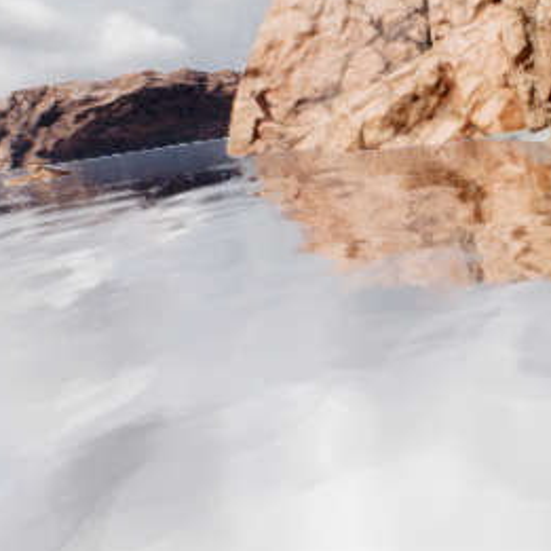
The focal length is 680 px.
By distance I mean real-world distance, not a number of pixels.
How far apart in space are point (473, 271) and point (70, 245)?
25272 millimetres

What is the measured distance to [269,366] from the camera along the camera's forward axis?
16.9m

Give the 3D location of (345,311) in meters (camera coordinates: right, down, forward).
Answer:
(2.05, 0.91, 19.59)

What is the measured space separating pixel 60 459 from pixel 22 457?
3.12 feet

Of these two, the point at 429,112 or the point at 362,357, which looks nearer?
the point at 362,357

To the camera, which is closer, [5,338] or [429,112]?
[5,338]

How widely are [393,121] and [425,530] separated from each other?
57.8 metres

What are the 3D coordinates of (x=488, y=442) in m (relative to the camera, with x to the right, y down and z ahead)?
(3.62, 2.72, 11.66)

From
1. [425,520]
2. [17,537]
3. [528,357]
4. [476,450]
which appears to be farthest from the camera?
[528,357]

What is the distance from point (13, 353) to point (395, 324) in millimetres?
11315

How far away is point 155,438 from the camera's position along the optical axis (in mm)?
14805

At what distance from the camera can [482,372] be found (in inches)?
555

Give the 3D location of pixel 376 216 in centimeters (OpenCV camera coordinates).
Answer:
(488, -284, 3208)

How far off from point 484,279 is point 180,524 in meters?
11.3

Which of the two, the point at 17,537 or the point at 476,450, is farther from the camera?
the point at 17,537

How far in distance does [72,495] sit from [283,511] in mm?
4065

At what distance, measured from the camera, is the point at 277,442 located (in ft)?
44.2

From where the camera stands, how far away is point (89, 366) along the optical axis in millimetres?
19744

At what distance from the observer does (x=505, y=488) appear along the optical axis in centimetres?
1041

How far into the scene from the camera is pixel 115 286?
28.2 meters

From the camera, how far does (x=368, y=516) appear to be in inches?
422

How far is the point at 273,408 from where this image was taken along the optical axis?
14.8m

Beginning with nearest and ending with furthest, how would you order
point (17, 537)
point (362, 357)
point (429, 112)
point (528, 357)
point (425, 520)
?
1. point (425, 520)
2. point (17, 537)
3. point (528, 357)
4. point (362, 357)
5. point (429, 112)
